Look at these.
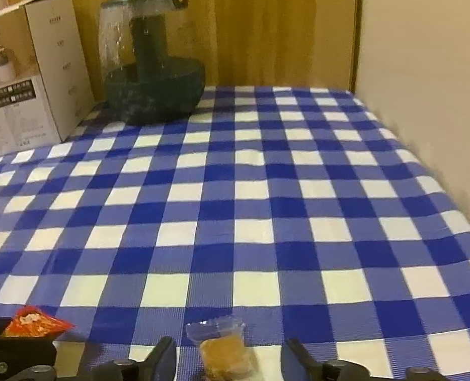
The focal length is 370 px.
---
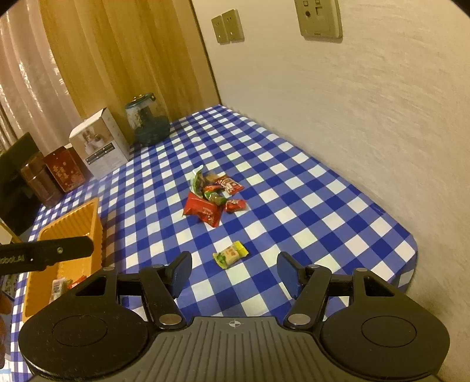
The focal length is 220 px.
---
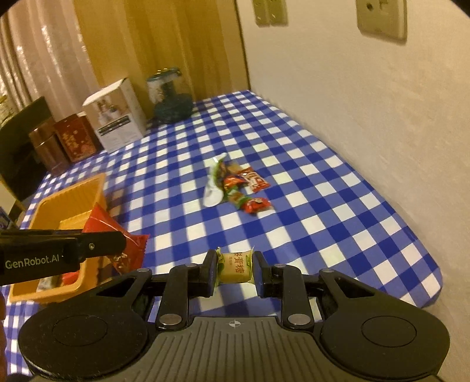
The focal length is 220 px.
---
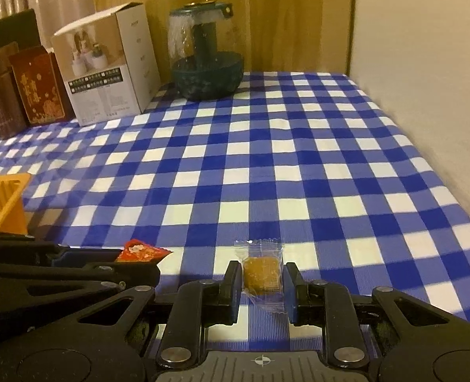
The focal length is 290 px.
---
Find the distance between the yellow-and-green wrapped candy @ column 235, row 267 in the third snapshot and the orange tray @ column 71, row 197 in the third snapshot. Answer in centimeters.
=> 44.9
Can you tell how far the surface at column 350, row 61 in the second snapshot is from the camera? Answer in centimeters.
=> 22.2
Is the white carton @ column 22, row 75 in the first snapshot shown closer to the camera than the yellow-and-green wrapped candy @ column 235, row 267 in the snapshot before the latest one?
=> No
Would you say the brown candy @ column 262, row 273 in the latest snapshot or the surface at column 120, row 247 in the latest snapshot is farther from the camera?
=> surface at column 120, row 247 in the latest snapshot
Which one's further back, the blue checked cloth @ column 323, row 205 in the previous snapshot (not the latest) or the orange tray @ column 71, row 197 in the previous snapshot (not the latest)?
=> orange tray
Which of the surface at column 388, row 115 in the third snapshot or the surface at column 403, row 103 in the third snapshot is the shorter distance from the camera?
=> surface at column 403, row 103 in the third snapshot
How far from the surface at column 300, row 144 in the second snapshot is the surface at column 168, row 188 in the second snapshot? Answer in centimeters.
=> 31.2
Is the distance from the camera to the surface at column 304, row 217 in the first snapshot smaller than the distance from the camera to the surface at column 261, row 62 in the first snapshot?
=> Yes
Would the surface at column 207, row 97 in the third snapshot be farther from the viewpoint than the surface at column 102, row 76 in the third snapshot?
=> Yes
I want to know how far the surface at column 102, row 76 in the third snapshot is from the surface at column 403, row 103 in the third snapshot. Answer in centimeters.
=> 78.0
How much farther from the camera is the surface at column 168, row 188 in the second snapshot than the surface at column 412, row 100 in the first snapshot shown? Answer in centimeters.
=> 11.2
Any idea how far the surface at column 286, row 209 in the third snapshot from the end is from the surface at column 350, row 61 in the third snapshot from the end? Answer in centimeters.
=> 25.3
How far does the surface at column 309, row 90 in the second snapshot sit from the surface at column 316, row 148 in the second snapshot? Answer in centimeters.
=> 12.1
